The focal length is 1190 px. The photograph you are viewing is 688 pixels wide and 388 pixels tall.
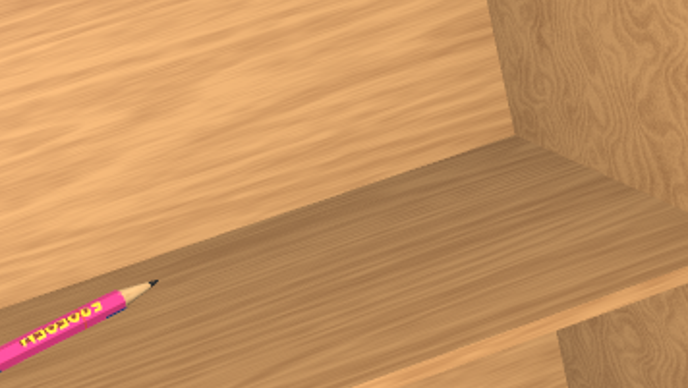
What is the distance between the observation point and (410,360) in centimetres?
39.1

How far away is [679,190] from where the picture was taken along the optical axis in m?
0.452

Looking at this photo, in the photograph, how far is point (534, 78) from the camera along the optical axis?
1.814 ft

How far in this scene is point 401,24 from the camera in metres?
0.570

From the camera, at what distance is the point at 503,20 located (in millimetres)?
567

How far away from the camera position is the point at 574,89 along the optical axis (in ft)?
1.686

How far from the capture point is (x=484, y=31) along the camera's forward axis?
583mm
